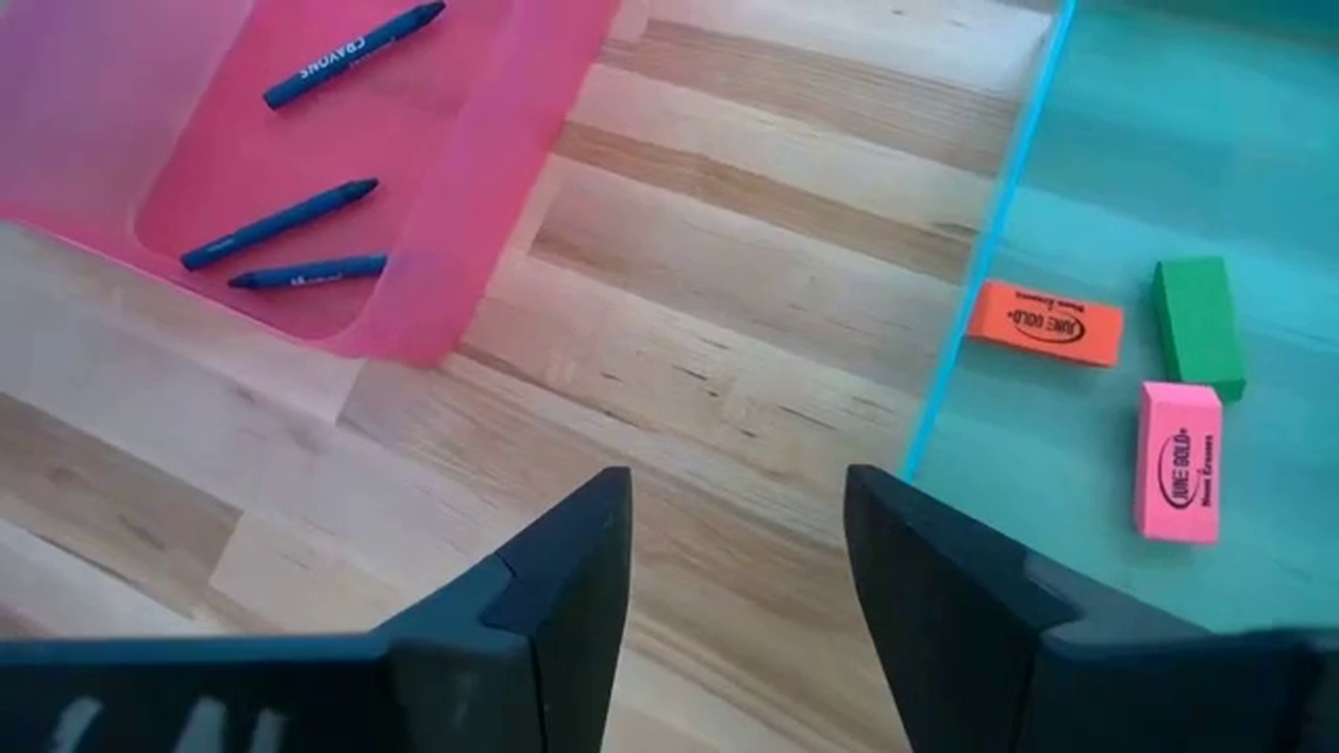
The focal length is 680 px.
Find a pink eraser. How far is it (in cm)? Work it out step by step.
Pixel: (1178, 488)
Edges: (1175, 539), (1184, 385)
Apparent size = sqrt((1184 - 1175)^2 + (539 - 385)^2) = 154 px
Real size: about 4.9 cm
Distance from the camera = focal length * real size / apparent size = 680 * 4.9 / 154 = 21.6 cm
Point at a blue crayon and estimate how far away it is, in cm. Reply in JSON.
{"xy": [369, 44], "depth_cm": 29.2}
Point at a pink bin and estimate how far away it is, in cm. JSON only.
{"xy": [151, 155], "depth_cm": 29.8}
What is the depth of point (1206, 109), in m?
0.246
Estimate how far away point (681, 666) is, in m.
0.231
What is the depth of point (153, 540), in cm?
26.5
